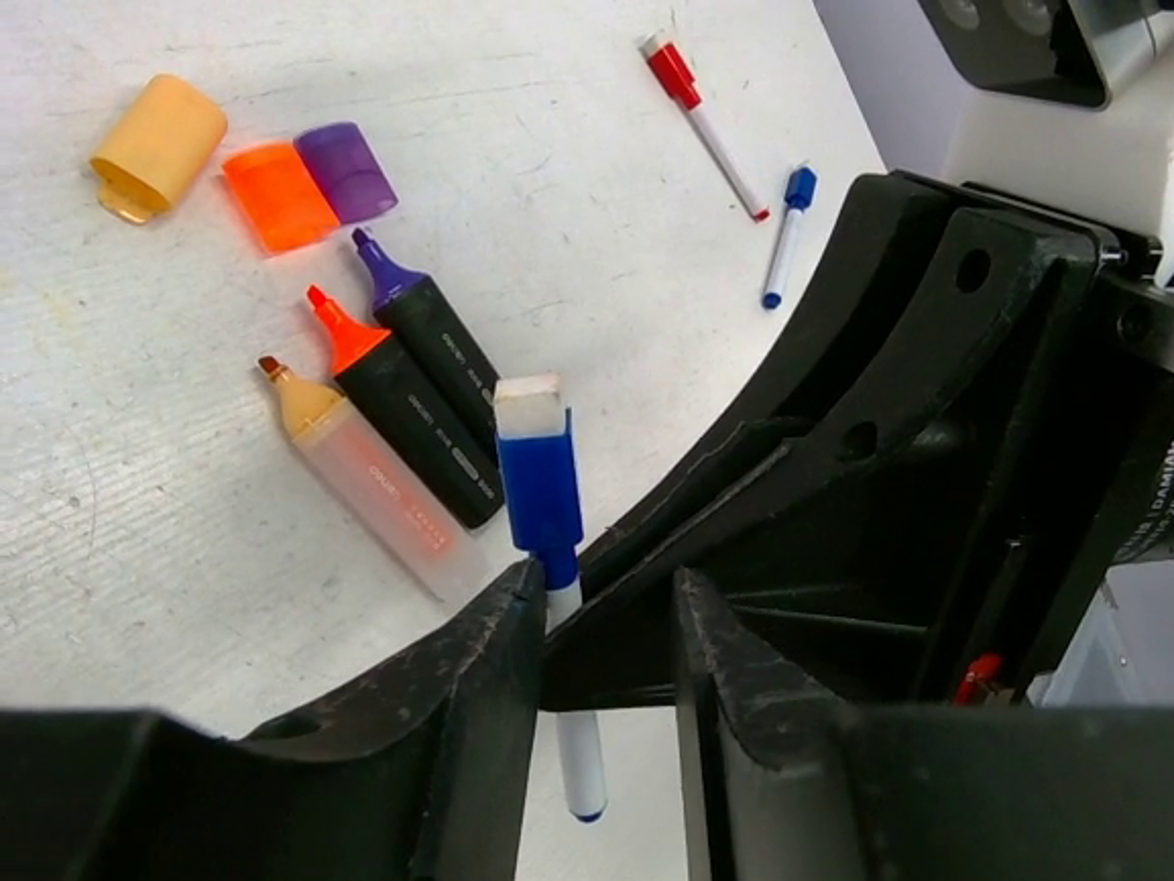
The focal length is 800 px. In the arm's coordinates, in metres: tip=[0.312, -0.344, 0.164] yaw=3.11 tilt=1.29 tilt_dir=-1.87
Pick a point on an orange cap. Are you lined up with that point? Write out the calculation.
Orange cap: at (279, 196)
Where the gripper would land if lowered straight down: (605, 583)
Offset right in the picture ≈ -0.037 m
Offset up in the picture ≈ 0.144 m
Picture right, in the arm's axes = (cos(yaw), sin(yaw)) = (cos(3.11), sin(3.11)) = (-1.000, 0.032)
Picture up, in the arm's axes = (-sin(yaw), cos(yaw)) = (-0.032, -1.000)
Move = offset right * picture right + offset up * picture up = -0.037 * (-1.000, 0.032) + 0.144 * (-0.032, -1.000) = (0.032, -0.145) m
Target = tip + move = (0.312, -0.344) + (0.032, -0.145) = (0.344, -0.489) m
Length of the move = sqrt(0.032^2 + (-0.145)^2) = 0.148 m
Lined up (within 0.02 m)? 0.148 >= 0.02, so no
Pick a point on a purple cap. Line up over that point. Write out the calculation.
Purple cap: at (348, 171)
Where the gripper would land if lowered straight down: (605, 583)
Offset right in the picture ≈ -0.016 m
Offset up in the picture ≈ 0.163 m
Picture right, in the arm's axes = (cos(yaw), sin(yaw)) = (cos(3.11), sin(3.11)) = (-1.000, 0.032)
Picture up, in the arm's axes = (-sin(yaw), cos(yaw)) = (-0.032, -1.000)
Move = offset right * picture right + offset up * picture up = -0.016 * (-1.000, 0.032) + 0.163 * (-0.032, -1.000) = (0.011, -0.164) m
Target = tip + move = (0.312, -0.344) + (0.011, -0.164) = (0.323, -0.508) m
Length of the move = sqrt(0.011^2 + (-0.164)^2) = 0.164 m
Lined up before the move (within 0.02 m)? 0.164 >= 0.02, so no
